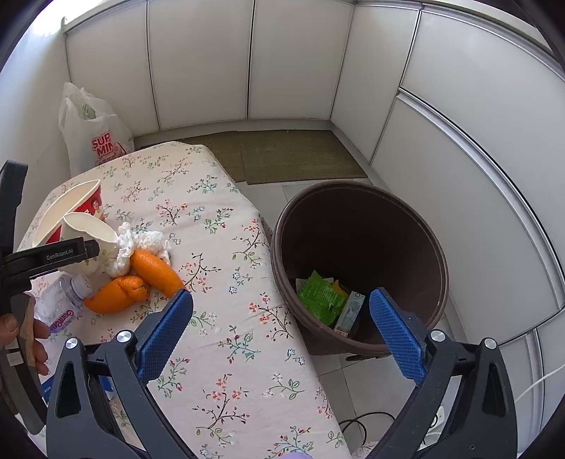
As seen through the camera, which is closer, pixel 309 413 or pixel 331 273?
pixel 309 413

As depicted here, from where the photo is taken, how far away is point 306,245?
41.7cm

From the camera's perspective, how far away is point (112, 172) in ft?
1.171

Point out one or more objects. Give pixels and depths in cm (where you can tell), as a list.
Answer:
- white bag (95, 141)
- brown bin (357, 268): 47.1 cm

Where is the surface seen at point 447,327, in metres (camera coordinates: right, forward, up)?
(0.503, 0.472, -0.295)

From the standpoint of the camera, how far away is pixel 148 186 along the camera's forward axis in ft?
1.112

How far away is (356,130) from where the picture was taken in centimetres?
79.9

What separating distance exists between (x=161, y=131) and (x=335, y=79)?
83.9 cm

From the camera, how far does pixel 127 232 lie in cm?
23.0

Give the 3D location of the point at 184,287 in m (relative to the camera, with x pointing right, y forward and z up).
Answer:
(-0.117, 0.234, -0.067)

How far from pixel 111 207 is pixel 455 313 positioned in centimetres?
84.4

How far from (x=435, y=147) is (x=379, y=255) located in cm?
34.7

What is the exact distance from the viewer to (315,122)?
39.45 inches

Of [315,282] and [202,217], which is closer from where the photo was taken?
[202,217]

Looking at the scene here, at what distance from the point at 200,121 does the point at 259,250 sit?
830mm

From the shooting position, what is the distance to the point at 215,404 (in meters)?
0.162

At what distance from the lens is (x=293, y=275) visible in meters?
0.499

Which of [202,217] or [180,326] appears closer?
[180,326]
